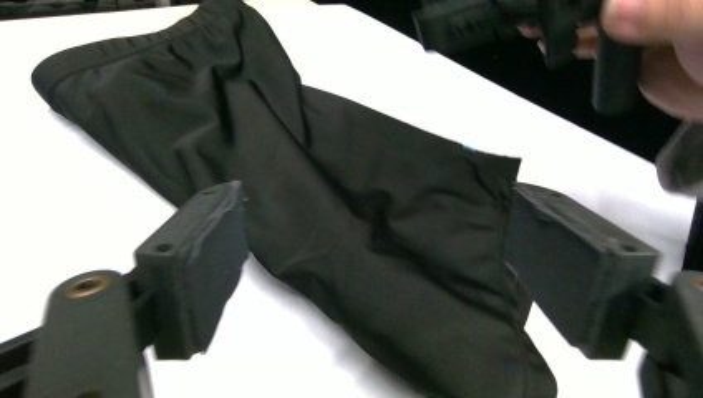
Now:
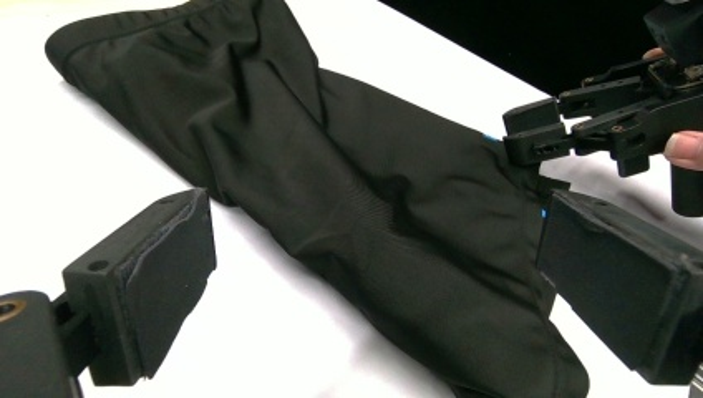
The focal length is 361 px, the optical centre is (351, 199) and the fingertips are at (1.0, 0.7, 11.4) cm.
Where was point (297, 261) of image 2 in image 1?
[281, 281]
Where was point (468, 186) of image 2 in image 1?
[447, 199]
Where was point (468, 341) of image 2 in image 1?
[442, 354]
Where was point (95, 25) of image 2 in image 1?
[80, 54]
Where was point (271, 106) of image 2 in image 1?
[254, 128]
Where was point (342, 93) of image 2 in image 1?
[324, 110]
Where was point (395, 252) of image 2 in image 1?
[373, 271]
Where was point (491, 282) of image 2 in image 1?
[465, 295]
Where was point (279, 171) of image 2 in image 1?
[262, 193]
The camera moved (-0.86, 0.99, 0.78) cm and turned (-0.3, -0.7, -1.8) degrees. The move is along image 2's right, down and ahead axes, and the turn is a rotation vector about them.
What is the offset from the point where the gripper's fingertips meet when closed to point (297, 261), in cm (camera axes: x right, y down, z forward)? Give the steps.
In image 1: (281, 281)
Lens distortion: small
Without the rotation = (281, 281) rotated by (0.3, 0.7, 1.8) degrees = (283, 277)
Shift in y = 277 - 261 = 16 px
Pixels from centre = 277 - 199 = 78 px
Depth = (focal length × move down - pixels from centre × move ahead) / shift = (361 × 0.99 - 78 × 0.78) / 16 = (357.39 - 60.84) / 16 = 296.55 / 16 = 18.5 cm
Right of the camera = (x - centre x) × depth / focal length = (297 - 351) × 18.5 / 361 = -2.8 cm
Down from the camera = (y - centre y) × depth / focal length = (261 - 199) × 18.5 / 361 = 3.2 cm
From the fingertips = (right, down, depth) - fingertips = (-2.8, 3.2, 18.5) - (1.0, 0.7, 11.4) = (-3.8, 2.5, 7.1) cm
Would closing now pinch that exact spot? no
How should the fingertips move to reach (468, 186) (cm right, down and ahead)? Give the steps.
In image 1: (447, 199)
Lens distortion: small
Without the rotation = (447, 199) rotated by (0.3, 0.7, 1.8) degrees = (452, 200)
Shift in x = 452 - 468 = -16 px
Pixels from centre = 452 - 351 = 101 px
Depth = (focal length × move right - pixels from centre × move ahead) / shift = (361 × (-0.86) - 101 × 0.78) / (-16) = (-310.46 - 78.78) / (-16) = -389.24 / (-16) = 24.3 cm
Right of the camera = (x - centre x) × depth / focal length = (468 - 351) × 24.3 / 361 = 7.9 cm
Down from the camera = (y - centre y) × depth / focal length = (186 - 199) × 24.3 / 361 = -0.9 cm
From the fingertips = (right, down, depth) - fingertips = (7.9, -0.9, 24.3) - (1.0, 0.7, 11.4) = (6.9, -1.6, 12.9) cm
Would closing now pinch that exact spot? no
